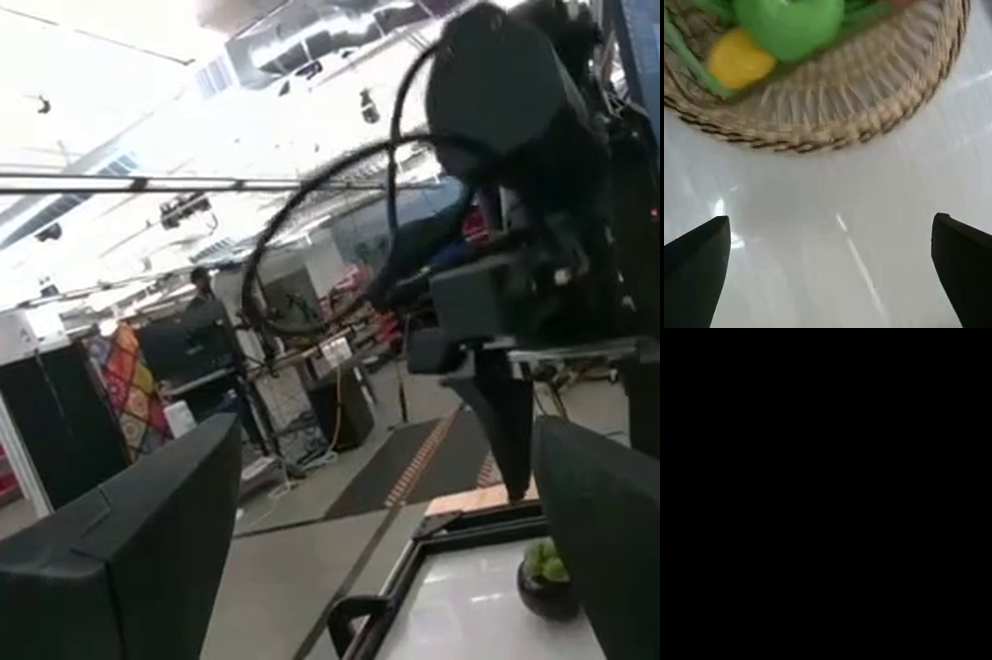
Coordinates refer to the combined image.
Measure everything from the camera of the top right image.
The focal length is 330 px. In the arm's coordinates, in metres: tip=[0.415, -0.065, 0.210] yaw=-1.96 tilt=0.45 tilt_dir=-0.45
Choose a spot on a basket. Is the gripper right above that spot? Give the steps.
Basket: pixel (819, 111)
Spot straight below the gripper: (812, 215)
Gap right in the picture ≈ 0.006 m
Gap up in the picture ≈ 0.101 m
Picture right, in the arm's axes = (cos(yaw), sin(yaw)) = (cos(-1.96), sin(-1.96)) = (-0.379, -0.925)
Picture up, in the arm's axes = (-sin(yaw), cos(yaw)) = (0.925, -0.379)
Move = gap right * picture right + gap up * picture up = 0.006 * (-0.379, -0.925) + 0.101 * (0.925, -0.379) = (0.091, -0.044) m
Target = tip + move = (0.415, -0.065) + (0.091, -0.044) = (0.506, -0.109) m
Distance to move = sqrt(0.091^2 + (-0.044)^2) = 0.101 m
Lined up (within 0.02 m)? 0.101 >= 0.02, so no
